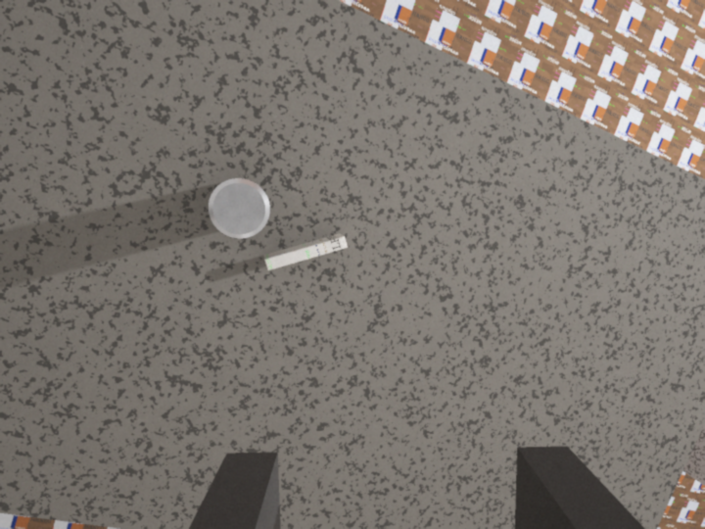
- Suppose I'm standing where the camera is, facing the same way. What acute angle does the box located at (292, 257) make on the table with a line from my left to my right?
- 14°.
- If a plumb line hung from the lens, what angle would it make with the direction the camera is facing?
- 16°.
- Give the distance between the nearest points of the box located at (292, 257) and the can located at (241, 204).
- 0.040 m.
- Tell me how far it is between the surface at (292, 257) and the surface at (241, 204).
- 0.131 m.
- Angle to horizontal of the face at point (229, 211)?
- 0°.
